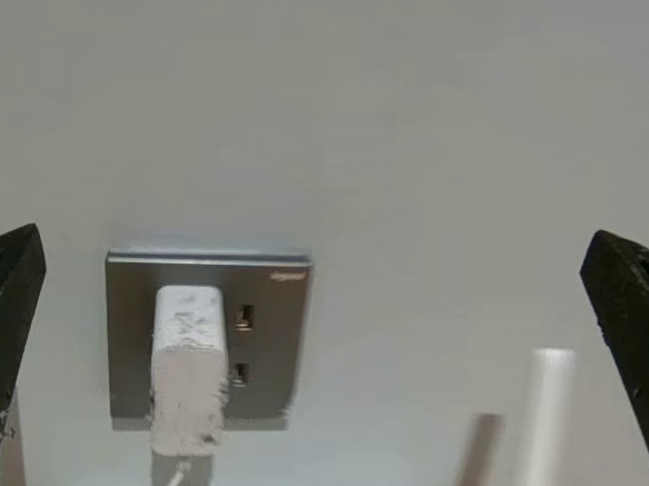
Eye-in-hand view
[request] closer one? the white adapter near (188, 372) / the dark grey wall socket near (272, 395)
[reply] the white adapter
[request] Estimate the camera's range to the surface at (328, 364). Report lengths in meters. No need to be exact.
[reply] approximately 0.35 meters
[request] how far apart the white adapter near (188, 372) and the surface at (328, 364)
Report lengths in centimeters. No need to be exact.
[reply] approximately 8 centimeters
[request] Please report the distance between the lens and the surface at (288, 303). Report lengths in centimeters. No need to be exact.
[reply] approximately 33 centimeters
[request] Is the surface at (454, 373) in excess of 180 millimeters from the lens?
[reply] yep
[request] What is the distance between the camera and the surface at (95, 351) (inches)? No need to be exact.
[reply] approximately 13 inches
